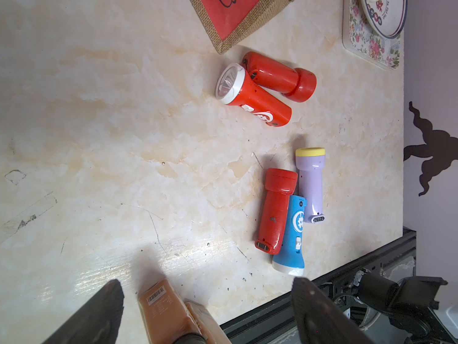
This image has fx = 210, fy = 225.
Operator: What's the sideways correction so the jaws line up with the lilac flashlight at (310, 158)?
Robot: 171 mm right
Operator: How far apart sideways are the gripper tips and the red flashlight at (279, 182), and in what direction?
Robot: 110 mm right
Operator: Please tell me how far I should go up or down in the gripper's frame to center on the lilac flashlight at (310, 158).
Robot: 37 mm down
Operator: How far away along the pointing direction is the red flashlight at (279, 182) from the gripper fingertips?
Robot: 207 mm
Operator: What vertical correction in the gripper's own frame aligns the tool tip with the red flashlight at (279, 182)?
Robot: 56 mm down
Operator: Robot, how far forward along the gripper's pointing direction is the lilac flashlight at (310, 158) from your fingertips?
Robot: 249 mm
